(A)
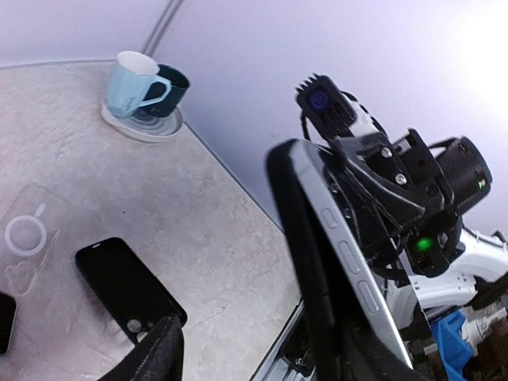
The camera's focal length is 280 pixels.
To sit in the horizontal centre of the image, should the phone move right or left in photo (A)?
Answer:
right
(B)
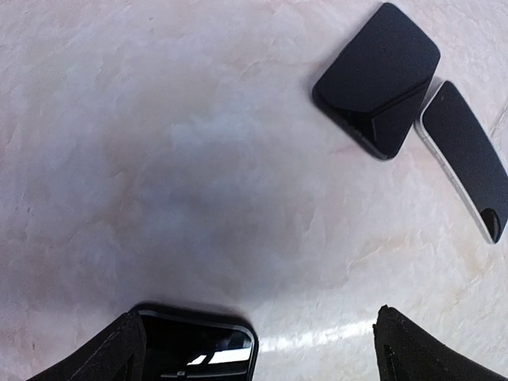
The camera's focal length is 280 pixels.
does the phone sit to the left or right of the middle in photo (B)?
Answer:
right
